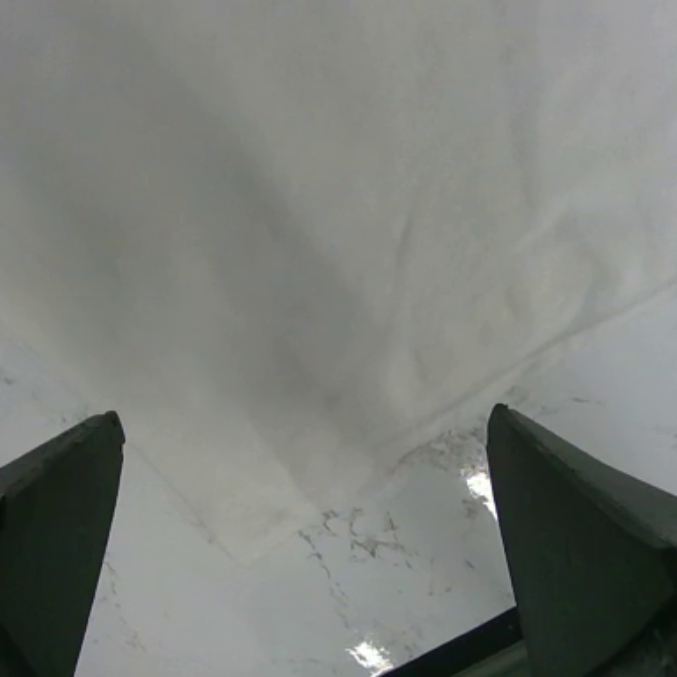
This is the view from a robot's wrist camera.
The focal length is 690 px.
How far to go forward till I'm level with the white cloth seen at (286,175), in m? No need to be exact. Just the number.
0.07

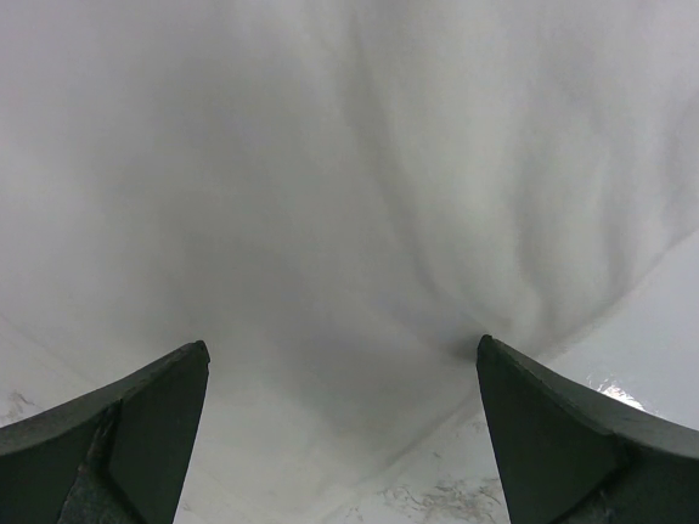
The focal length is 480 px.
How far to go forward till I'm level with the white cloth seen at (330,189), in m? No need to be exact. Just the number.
0.03

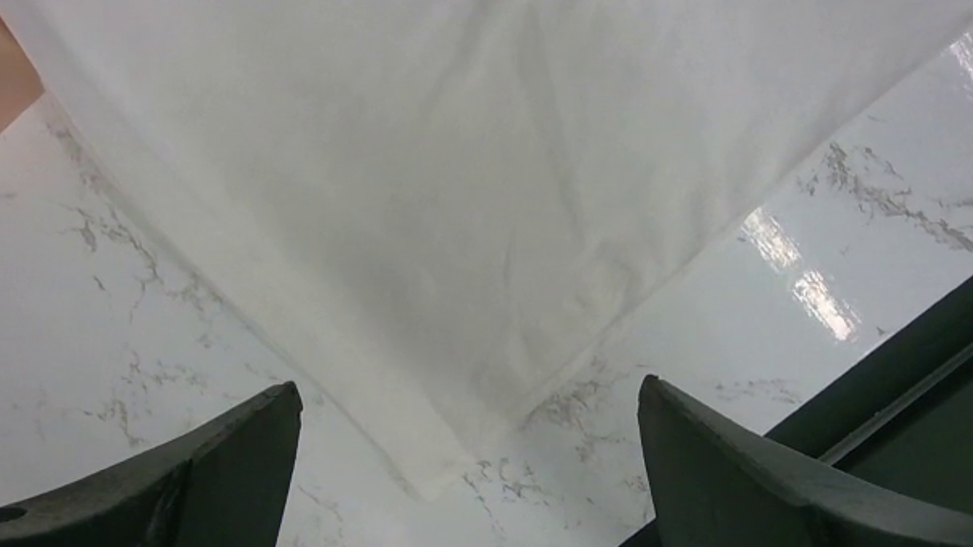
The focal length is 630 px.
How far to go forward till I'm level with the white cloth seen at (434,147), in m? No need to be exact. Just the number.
0.15

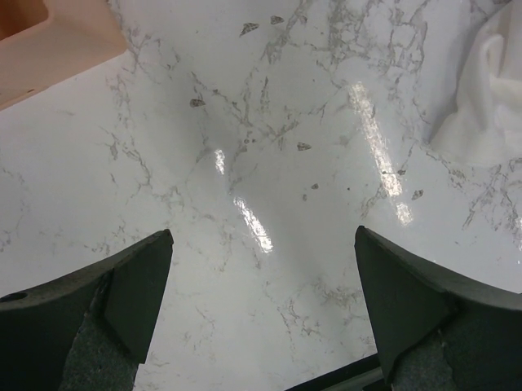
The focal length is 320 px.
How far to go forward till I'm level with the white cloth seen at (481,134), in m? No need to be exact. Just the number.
0.10

